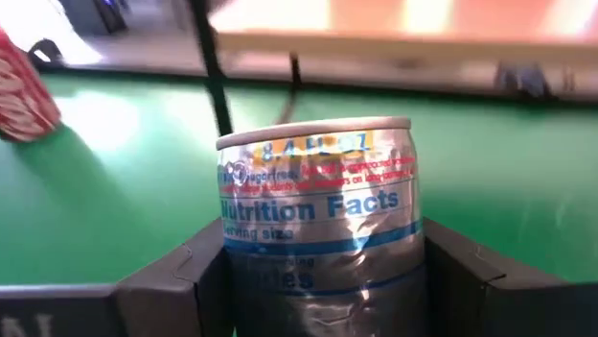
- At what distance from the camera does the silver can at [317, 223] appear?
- 6.3 centimeters.
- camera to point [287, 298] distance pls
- 6.4 centimeters.
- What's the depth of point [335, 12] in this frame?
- 16.5 centimeters.
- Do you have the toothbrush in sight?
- No.
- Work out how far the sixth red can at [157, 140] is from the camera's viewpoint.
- Not found.
